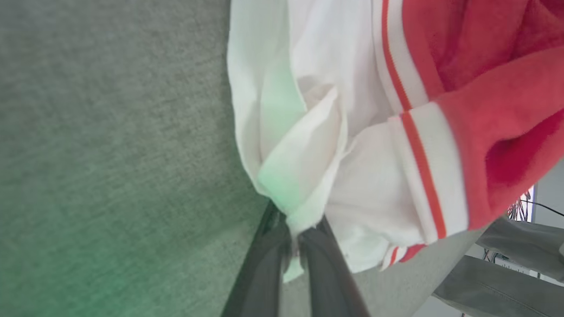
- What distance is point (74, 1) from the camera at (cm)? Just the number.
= 6.6
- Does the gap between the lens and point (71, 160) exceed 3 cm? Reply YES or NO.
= YES
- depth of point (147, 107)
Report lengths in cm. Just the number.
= 7.8
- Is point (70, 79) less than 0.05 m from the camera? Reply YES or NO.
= NO
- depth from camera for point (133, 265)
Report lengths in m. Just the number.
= 0.084
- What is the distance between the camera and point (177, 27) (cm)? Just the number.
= 7.9
